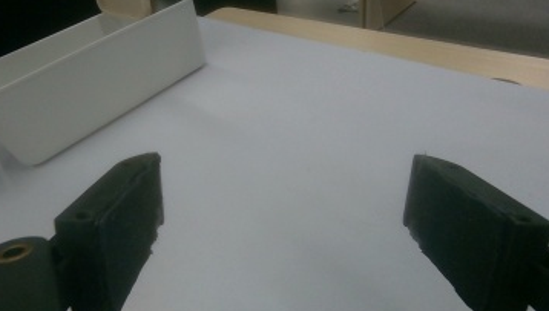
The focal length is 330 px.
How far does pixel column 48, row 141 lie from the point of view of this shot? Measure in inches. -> about 13.6 inches
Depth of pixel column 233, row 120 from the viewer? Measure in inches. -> about 14.3 inches
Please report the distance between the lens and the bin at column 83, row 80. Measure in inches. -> about 13.6 inches
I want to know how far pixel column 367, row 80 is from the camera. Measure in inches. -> about 14.9 inches
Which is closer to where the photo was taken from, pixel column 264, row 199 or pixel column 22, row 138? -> pixel column 264, row 199
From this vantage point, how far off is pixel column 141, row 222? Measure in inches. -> about 3.1 inches
